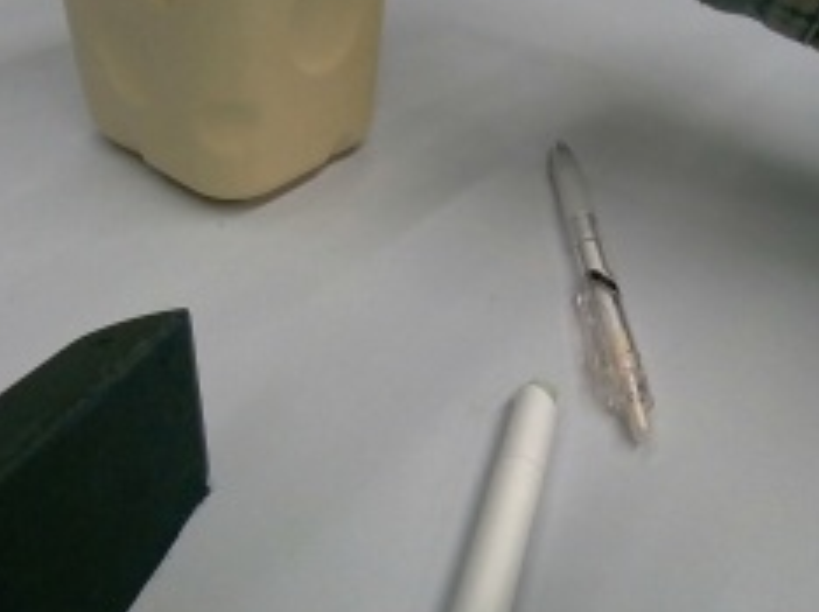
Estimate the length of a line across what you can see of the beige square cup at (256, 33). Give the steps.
True size ~ 9.8 cm
Edges: (71, 33), (379, 33)
Apparent size = 379 - 71 = 308 px
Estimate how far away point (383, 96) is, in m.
0.338
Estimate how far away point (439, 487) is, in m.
0.203
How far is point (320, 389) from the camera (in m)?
0.218
